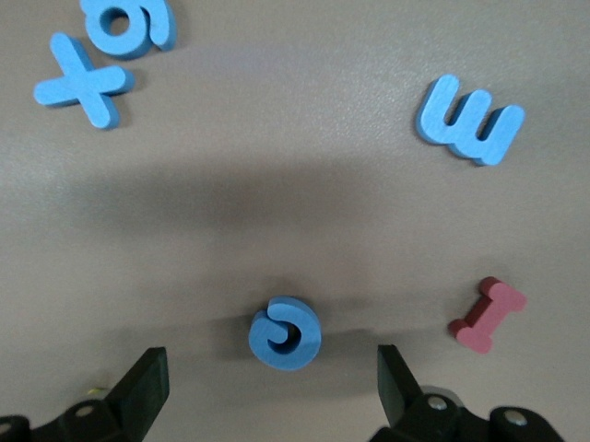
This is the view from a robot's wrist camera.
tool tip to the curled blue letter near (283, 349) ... 0.5cm
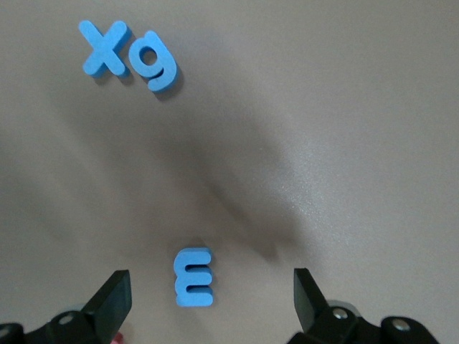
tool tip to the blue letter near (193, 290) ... 2.9cm
